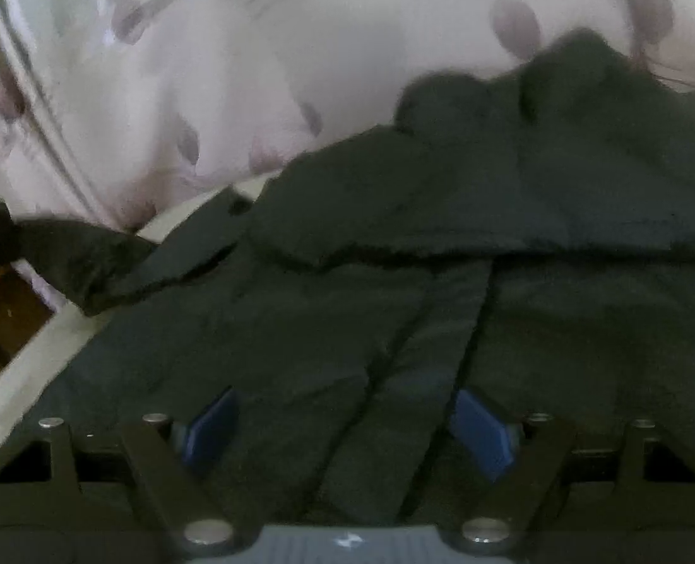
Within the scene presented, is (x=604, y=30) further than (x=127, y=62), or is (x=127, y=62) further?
(x=127, y=62)

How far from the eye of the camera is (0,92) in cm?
65.5

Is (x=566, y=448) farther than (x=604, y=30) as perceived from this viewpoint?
No

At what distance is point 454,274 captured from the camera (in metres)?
0.277

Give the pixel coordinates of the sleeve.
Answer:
(101,258)

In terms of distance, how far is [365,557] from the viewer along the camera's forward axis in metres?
0.052

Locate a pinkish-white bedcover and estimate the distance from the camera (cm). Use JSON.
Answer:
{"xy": [291, 18], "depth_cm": 50.9}

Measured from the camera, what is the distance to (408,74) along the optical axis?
1.754ft

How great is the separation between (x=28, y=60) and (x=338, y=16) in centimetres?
54.6

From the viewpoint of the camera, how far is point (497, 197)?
11.16 inches

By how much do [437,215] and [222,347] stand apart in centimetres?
16.7

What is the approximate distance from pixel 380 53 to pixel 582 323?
440 millimetres

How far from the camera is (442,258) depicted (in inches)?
11.43

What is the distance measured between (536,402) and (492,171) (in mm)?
173

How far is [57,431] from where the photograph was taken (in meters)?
0.077

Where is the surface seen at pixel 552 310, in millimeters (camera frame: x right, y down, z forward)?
(103, 14, 221)

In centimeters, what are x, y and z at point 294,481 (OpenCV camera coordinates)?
(-2.4, 9.0, 19.8)

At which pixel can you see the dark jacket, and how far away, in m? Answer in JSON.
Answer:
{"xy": [512, 264], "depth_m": 0.264}

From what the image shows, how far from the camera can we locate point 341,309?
29.6 cm

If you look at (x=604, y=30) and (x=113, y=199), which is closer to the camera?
(x=604, y=30)
